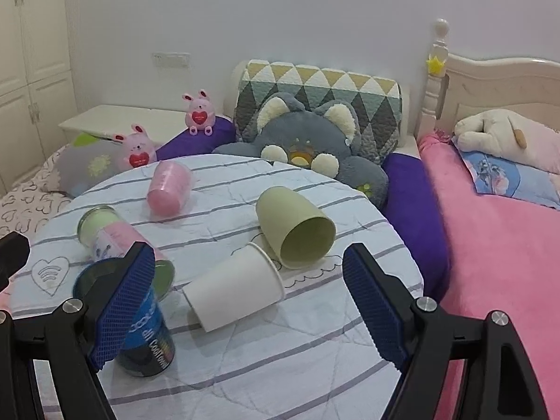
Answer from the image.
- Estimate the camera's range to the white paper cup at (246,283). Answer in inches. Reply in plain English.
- Measured from the camera, the white paper cup at (246,283) is 10.1 inches away.
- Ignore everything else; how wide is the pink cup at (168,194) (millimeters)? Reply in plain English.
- Measured across, the pink cup at (168,194) comes to 61 millimeters.
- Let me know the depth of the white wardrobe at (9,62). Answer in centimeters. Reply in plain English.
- From the lens, the white wardrobe at (9,62) is about 124.7 centimeters away.
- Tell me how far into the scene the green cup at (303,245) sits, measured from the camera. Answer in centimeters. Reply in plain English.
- The green cup at (303,245) has a depth from the camera of 35.9 centimeters.
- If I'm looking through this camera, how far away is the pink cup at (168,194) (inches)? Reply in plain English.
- The pink cup at (168,194) is at a depth of 15.9 inches.
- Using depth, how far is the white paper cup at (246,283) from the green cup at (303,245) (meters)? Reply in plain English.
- In the real scene, the white paper cup at (246,283) and the green cup at (303,245) are separated by 0.126 meters, point to point.
